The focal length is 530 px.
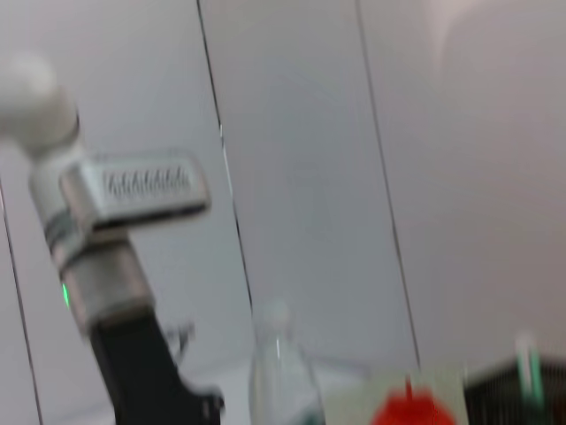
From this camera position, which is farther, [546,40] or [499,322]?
[499,322]

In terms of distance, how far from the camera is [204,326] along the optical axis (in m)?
1.011

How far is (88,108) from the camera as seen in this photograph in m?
0.905

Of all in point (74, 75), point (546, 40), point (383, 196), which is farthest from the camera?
point (74, 75)

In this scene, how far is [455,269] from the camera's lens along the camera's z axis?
696mm

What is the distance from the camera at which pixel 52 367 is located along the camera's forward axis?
0.856 metres

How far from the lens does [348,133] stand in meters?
0.800

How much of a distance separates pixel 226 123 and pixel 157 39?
0.634 feet

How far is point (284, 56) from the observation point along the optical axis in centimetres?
88.0

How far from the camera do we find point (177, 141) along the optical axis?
3.256ft

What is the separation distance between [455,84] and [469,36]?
55mm

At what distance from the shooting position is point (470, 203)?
661mm

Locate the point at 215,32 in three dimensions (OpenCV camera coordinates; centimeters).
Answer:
(-13.9, -34.2, 101.6)

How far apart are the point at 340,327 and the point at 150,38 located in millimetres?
609

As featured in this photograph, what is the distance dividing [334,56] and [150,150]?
37.7cm

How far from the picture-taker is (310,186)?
2.915 feet

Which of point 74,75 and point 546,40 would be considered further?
point 74,75

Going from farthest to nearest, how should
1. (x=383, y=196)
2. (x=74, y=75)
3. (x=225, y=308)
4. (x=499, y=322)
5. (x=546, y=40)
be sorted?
(x=225, y=308)
(x=74, y=75)
(x=383, y=196)
(x=499, y=322)
(x=546, y=40)

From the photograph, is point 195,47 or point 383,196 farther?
point 195,47

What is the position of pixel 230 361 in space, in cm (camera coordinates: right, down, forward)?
(-10.0, 25.2, 91.6)

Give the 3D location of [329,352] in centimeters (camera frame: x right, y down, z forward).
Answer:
(6.6, 22.8, 88.0)

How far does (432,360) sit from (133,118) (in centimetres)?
63.4

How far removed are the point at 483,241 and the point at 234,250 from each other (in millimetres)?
527
